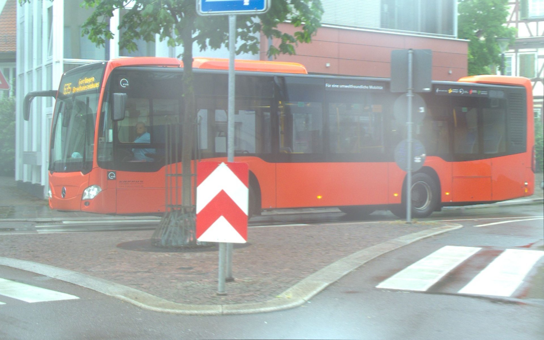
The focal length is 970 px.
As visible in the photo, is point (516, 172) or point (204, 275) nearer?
point (204, 275)

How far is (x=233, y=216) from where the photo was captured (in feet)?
29.9

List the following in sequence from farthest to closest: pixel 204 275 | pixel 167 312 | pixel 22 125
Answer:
pixel 22 125 > pixel 204 275 > pixel 167 312

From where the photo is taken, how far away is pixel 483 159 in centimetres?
2054

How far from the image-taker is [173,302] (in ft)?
29.6

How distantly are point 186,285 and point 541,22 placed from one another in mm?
44611

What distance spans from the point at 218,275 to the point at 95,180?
642cm

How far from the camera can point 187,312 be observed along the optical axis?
28.7ft

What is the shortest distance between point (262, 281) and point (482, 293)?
7.70 feet

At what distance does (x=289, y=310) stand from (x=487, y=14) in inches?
1064

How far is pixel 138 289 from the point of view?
31.3 ft

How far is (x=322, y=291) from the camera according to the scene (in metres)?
9.13

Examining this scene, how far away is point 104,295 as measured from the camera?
9.43 meters

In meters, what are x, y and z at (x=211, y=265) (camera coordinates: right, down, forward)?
(-0.68, 1.15, 11.26)

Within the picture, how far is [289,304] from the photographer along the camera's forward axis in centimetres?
895

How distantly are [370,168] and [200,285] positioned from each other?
1025cm

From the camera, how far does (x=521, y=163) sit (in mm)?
21216

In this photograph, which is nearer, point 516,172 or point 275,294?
point 275,294

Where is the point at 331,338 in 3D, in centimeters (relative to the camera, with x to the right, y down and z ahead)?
(56, 156, 887)

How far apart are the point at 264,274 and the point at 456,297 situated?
2334mm

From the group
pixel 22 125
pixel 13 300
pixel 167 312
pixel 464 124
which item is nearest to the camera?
pixel 167 312

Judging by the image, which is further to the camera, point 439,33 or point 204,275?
point 439,33

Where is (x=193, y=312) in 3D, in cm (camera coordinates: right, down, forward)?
(-69, 132, 884)
